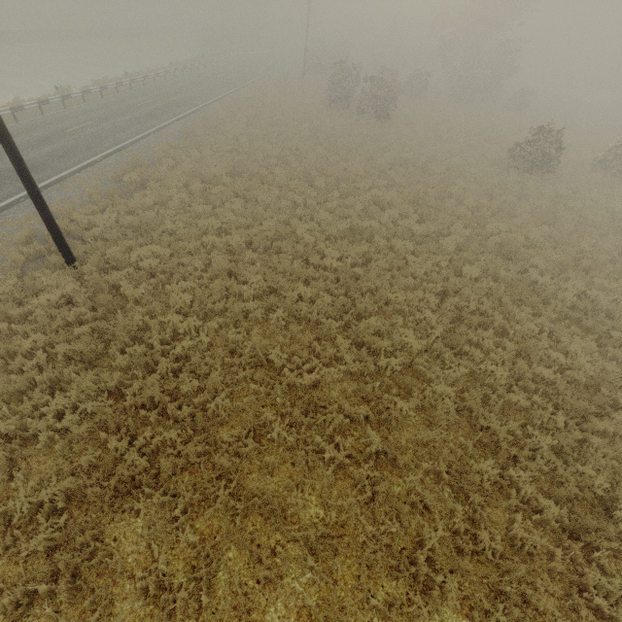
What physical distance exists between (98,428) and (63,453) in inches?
26.3

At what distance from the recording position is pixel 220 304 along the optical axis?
9055 millimetres

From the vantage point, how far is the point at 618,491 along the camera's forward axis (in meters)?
6.07

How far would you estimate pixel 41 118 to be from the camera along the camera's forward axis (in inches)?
771

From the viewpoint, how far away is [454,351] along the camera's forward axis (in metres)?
8.41

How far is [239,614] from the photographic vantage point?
4.60m

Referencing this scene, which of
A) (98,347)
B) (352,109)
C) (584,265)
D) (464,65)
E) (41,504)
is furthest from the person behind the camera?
(464,65)

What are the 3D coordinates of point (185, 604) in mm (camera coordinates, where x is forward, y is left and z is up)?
(4656, 1884, -4387)

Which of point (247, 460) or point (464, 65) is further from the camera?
point (464, 65)

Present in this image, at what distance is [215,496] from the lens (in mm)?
5598

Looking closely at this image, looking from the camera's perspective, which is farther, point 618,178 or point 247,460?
point 618,178

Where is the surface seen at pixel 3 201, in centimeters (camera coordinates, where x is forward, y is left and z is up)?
(1201, 1188, 422)

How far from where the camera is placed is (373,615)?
477 cm

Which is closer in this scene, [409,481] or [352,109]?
[409,481]

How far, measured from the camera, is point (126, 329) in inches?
320

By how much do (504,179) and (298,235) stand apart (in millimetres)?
14195

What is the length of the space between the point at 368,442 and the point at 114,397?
574 centimetres

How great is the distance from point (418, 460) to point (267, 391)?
3.55m

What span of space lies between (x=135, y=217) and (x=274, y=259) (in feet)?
19.6

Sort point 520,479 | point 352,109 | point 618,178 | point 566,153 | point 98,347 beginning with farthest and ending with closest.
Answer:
point 352,109, point 566,153, point 618,178, point 98,347, point 520,479
